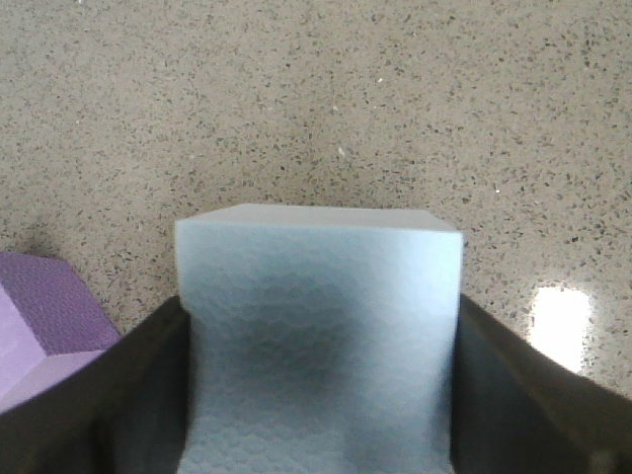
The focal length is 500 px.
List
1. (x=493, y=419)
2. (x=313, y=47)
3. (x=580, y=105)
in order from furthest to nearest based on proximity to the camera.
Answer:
(x=313, y=47) > (x=580, y=105) > (x=493, y=419)

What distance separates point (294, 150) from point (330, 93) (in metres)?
0.036

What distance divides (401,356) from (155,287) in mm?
188

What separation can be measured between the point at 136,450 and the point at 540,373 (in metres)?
0.066

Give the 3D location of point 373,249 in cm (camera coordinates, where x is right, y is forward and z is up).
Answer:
(1.1, 9.8, -0.2)

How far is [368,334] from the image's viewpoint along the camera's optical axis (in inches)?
3.97

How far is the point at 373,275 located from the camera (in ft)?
0.325

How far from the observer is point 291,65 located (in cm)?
26.8

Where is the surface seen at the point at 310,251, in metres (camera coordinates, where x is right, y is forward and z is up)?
(-0.001, 0.099, -0.003)

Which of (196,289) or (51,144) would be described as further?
(51,144)

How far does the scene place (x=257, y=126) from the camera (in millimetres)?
266

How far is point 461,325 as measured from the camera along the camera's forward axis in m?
0.100

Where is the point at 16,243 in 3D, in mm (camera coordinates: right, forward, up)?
(-166, 278, -3)

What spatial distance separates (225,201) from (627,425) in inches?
8.59

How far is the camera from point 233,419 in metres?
0.105

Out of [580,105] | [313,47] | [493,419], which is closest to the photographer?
[493,419]

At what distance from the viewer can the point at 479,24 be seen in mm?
254

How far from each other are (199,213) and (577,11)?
218 mm

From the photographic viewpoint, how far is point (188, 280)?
0.102 metres

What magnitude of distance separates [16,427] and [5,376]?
0.161 m

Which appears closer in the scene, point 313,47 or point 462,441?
point 462,441

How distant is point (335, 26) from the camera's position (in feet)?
0.878
